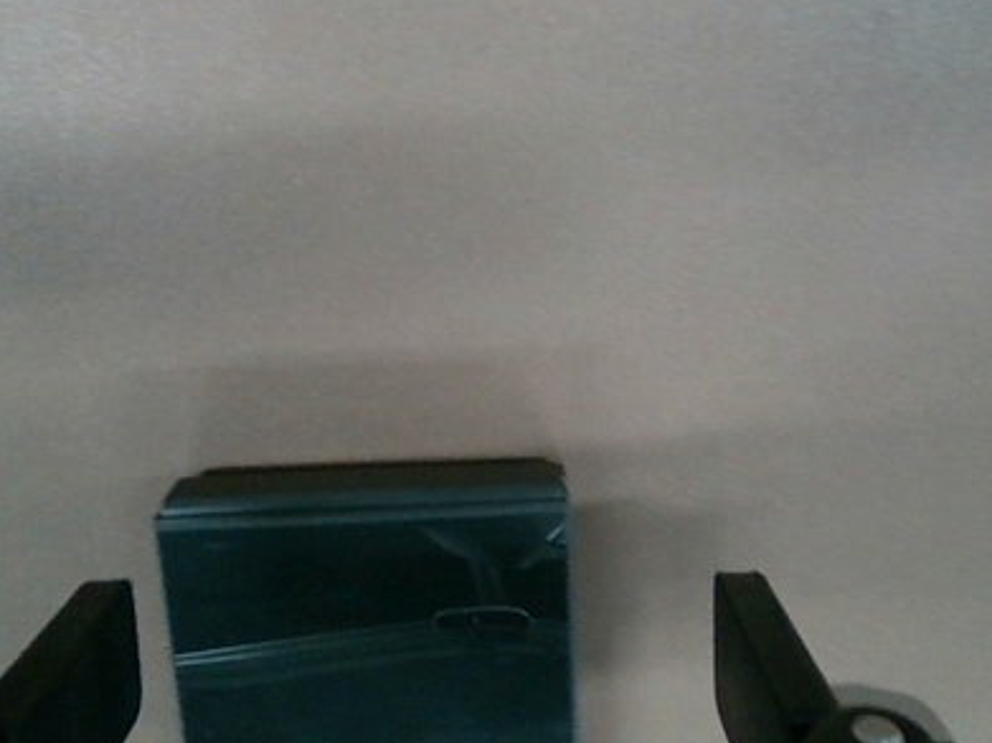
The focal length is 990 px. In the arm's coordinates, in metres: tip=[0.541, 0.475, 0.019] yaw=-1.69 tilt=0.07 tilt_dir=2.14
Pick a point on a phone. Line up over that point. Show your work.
Phone: pixel (371, 637)
Where the gripper would land: (426, 594)
Offset right in the image ≈ -0.008 m
Offset up in the image ≈ -0.003 m
Image right, in the arm's axes = (cos(yaw), sin(yaw)) = (cos(-1.69), sin(-1.69)) = (-0.119, -0.993)
Image up, in the arm's axes = (-sin(yaw), cos(yaw)) = (0.993, -0.119)
Move = offset right · image right + offset up · image up = -0.008 · (-0.119, -0.993) + (-0.003) · (0.993, -0.119) = (-0.002, 0.008) m
Target = tip + move = (0.541, 0.475) + (-0.002, 0.008) = (0.539, 0.483) m
Distance to move = √((-0.002)² + 0.008²) = 0.008 m
Lined up to begin with (within 0.02 m)? 0.008 < 0.02, so yes
